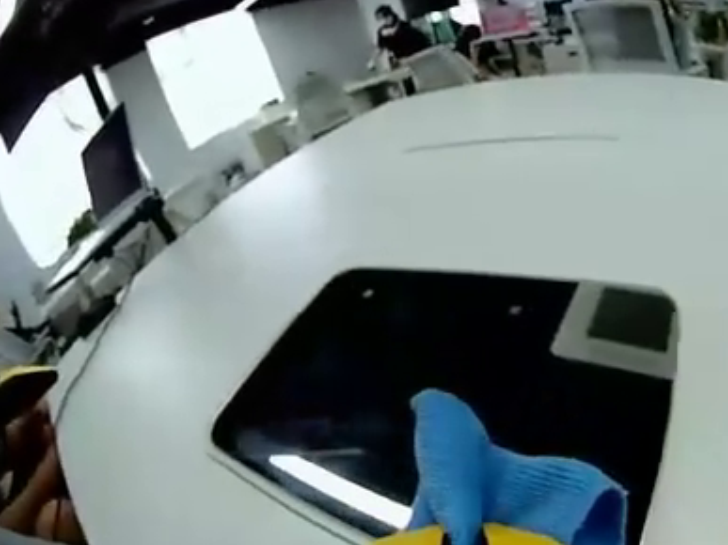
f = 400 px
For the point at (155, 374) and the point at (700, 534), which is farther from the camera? the point at (155, 374)
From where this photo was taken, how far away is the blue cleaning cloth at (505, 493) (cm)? around 9.9 cm
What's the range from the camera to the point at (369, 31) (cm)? around 608.2 cm
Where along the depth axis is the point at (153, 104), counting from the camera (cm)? around 429.8 cm
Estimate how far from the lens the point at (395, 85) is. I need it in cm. around 386.6 cm
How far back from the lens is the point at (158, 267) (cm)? around 63.9 cm
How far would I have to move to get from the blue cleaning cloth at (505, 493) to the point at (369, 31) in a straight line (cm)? around 739.2 cm
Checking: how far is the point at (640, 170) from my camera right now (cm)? around 29.0 cm
